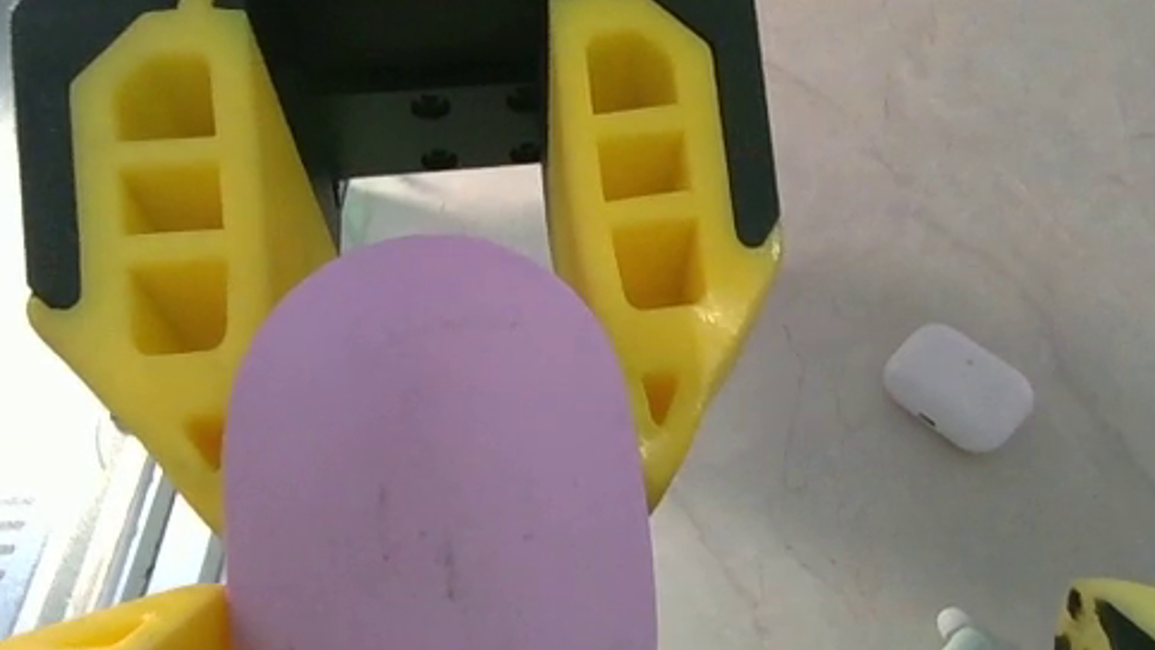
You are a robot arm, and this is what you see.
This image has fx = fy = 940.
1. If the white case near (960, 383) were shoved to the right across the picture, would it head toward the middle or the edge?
the edge
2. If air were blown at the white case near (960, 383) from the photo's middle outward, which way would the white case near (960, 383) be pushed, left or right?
right
